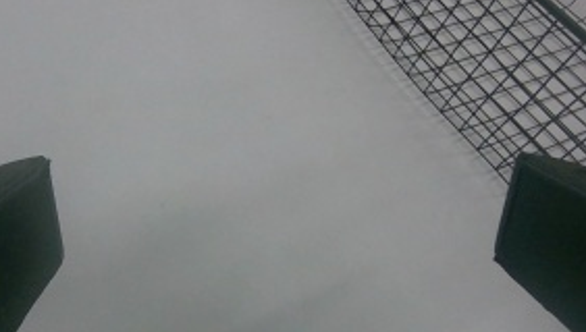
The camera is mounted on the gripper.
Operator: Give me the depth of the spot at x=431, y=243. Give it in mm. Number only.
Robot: 199
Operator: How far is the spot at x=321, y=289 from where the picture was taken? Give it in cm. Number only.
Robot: 18
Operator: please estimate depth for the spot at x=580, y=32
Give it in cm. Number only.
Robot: 17
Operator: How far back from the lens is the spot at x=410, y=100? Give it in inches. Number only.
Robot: 10
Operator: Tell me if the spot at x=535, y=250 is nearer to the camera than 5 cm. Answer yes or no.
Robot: No
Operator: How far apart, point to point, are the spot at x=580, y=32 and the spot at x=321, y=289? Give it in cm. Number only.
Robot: 13
